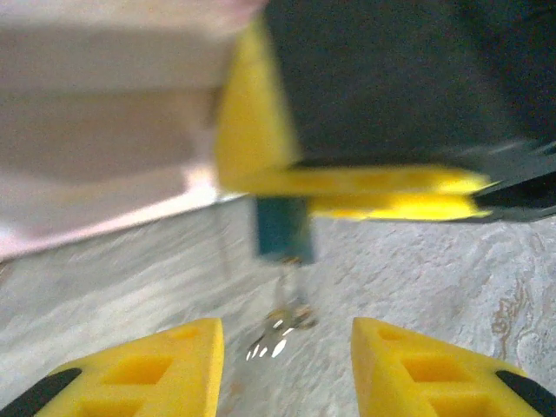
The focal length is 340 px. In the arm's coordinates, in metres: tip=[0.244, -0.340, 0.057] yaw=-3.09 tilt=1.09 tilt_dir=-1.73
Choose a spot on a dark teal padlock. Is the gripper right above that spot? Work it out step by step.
Dark teal padlock: pixel (282, 228)
Spot straight below the gripper: (246, 363)
Error right in the picture ≈ -0.009 m (as if seen from straight overhead; perspective puts the point's pixel right of the landing spot)
Error up in the picture ≈ 0.021 m
Picture right, in the arm's axes = (cos(yaw), sin(yaw)) = (cos(-3.09), sin(-3.09)) = (-0.999, -0.052)
Picture up, in the arm's axes = (-sin(yaw), cos(yaw)) = (0.052, -0.999)
Move = error right · picture right + error up · picture up = -0.009 · (-0.999, -0.052) + 0.021 · (0.052, -0.999) = (0.010, -0.021) m
Goal = tip + move = (0.244, -0.340) + (0.010, -0.021) = (0.254, -0.361) m
Length of the move = √(0.010² + (-0.021)²) = 0.023 m
Lined up (within 0.02 m)? 0.023 ≥ 0.02, so no
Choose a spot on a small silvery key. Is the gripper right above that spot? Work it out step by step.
Small silvery key: pixel (282, 319)
Spot straight below the gripper: (246, 363)
Error right in the picture ≈ 0.014 m
Error up in the picture ≈ 0.017 m
Picture right, in the arm's axes = (cos(yaw), sin(yaw)) = (cos(-3.09), sin(-3.09)) = (-0.999, -0.052)
Picture up, in the arm's axes = (-sin(yaw), cos(yaw)) = (0.052, -0.999)
Move = error right · picture right + error up · picture up = 0.014 · (-0.999, -0.052) + 0.017 · (0.052, -0.999) = (-0.013, -0.018) m
Goal = tip + move = (0.244, -0.340) + (-0.013, -0.018) = (0.231, -0.358) m
Length of the move = √((-0.013)² + (-0.018)²) = 0.022 m
Lined up (within 0.02 m)? 0.022 ≥ 0.02, so no
